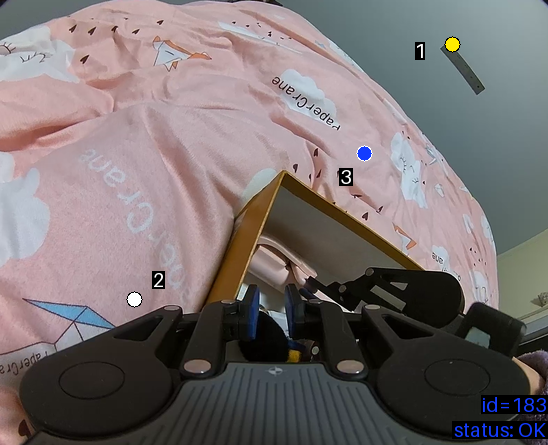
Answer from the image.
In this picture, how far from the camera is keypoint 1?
Close to 115.3 centimeters.
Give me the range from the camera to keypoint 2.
About 14.8 centimeters from the camera.
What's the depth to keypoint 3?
That's 50.2 centimeters.
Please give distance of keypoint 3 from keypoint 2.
49.1 centimeters
